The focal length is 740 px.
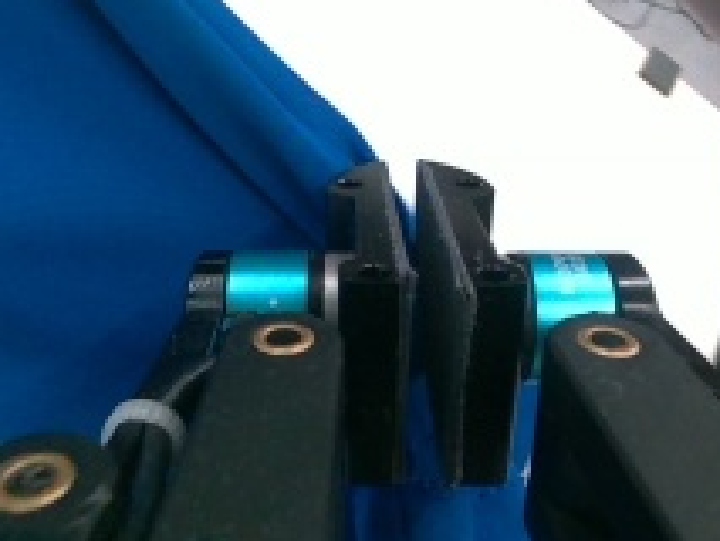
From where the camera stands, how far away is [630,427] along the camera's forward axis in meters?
0.064

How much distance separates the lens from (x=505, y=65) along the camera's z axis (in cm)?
29.4

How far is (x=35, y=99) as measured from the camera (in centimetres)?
14.3

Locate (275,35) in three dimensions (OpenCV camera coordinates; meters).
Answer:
(-0.028, -0.077, 0.236)

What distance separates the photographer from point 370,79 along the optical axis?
24.6 centimetres

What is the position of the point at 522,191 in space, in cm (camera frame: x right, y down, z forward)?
(5.5, -2.7, 25.0)

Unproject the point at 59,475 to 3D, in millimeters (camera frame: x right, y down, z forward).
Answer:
(-24, 16, 59)

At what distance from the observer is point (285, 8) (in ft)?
0.810

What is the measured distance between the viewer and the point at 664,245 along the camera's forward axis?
0.272 meters

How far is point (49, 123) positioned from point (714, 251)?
9.69 inches

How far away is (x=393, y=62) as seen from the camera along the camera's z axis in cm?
25.8

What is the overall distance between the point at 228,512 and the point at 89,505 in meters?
0.011

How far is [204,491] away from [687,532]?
0.035 meters

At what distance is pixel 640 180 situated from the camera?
0.291 meters

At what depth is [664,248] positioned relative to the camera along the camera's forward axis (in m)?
0.271

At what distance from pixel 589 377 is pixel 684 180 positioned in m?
0.266

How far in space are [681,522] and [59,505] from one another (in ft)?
0.150
